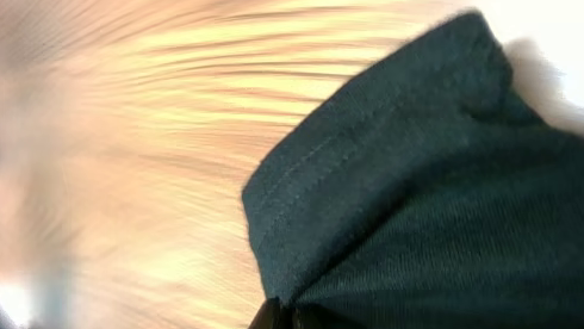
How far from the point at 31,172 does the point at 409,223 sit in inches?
18.41

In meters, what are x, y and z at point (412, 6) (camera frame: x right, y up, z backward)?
(0.041, 0.053, -0.132)

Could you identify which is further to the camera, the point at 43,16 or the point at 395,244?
the point at 43,16

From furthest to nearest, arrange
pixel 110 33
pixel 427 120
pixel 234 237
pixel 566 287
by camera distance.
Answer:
pixel 110 33
pixel 234 237
pixel 427 120
pixel 566 287

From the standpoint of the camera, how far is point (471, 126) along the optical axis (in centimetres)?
11.2

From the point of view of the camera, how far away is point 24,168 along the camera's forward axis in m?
0.453

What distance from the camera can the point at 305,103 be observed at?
167mm

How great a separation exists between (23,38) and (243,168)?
0.344 metres

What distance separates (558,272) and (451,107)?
5.2 centimetres

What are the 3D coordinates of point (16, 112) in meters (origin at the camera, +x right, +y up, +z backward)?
(-0.321, 0.060, -0.444)

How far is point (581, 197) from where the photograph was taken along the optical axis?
9.9 cm

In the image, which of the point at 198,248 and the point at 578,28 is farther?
the point at 198,248

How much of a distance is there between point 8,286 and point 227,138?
609 millimetres

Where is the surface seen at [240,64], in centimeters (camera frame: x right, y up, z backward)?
(-2.5, 4.9, -19.1)

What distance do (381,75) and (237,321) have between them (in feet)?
0.518

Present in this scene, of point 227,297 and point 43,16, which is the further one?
point 43,16

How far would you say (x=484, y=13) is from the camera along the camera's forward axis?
0.118m

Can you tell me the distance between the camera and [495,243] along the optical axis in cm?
10.1

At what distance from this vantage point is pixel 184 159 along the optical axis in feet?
0.762

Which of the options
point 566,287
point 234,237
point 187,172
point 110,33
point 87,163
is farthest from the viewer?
point 87,163

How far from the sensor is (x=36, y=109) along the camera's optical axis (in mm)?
396

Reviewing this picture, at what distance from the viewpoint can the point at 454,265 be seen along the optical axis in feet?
0.338

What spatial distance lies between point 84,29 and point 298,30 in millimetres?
219
